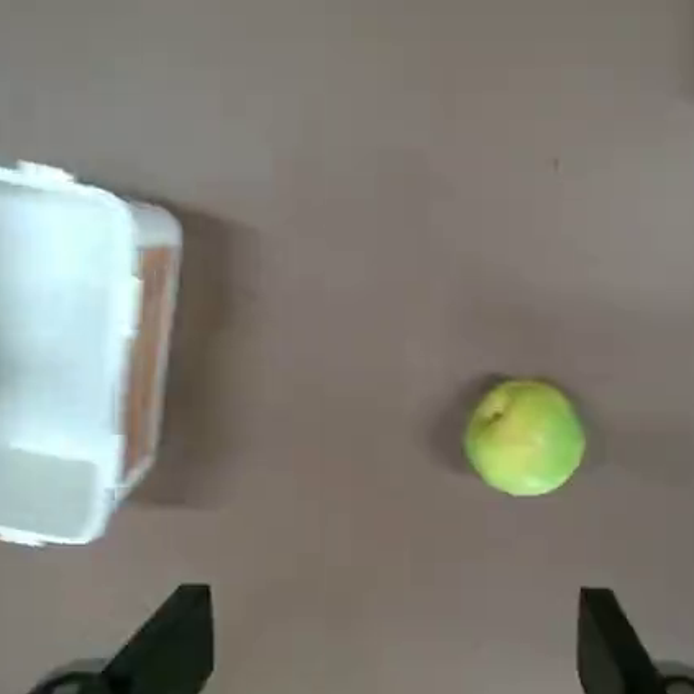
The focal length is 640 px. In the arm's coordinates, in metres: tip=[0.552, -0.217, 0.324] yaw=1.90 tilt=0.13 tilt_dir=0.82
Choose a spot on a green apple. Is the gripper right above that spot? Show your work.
Green apple: pixel (524, 437)
Where the gripper would land: (402, 357)
Offset right in the picture ≈ 0.081 m
Offset up in the picture ≈ -0.047 m
Picture right, in the arm's axes = (cos(yaw), sin(yaw)) = (cos(1.90), sin(1.90)) = (-0.323, 0.946)
Picture up, in the arm's axes = (-sin(yaw), cos(yaw)) = (-0.946, -0.323)
Move = offset right × picture right + offset up × picture up = 0.081 × (-0.323, 0.946) + (-0.047) × (-0.946, -0.323) = (0.018, 0.092) m
Goal = tip + move = (0.552, -0.217) + (0.018, 0.092) = (0.570, -0.125) m
Distance to move = √(0.018² + 0.092²) = 0.094 m
Lined up (within 0.02 m)? 0.094 ≥ 0.02, so no
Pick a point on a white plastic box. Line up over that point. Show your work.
White plastic box: pixel (2, 343)
Where the gripper would land: (402, 357)
Offset right in the picture ≈ -0.287 m
Offset up in the picture ≈ 0.016 m
Picture right, in the arm's axes = (cos(yaw), sin(yaw)) = (cos(1.90), sin(1.90)) = (-0.323, 0.946)
Picture up, in the arm's axes = (-sin(yaw), cos(yaw)) = (-0.946, -0.323)
Move = offset right × picture right + offset up × picture up = -0.287 × (-0.323, 0.946) + 0.016 × (-0.946, -0.323) = (0.078, -0.277) m
Goal = tip + move = (0.552, -0.217) + (0.078, -0.277) = (0.630, -0.494) m
Distance to move = √(0.078² + (-0.277)²) = 0.288 m
Lined up before moving (within 0.02 m)? 0.288 ≥ 0.02, so no
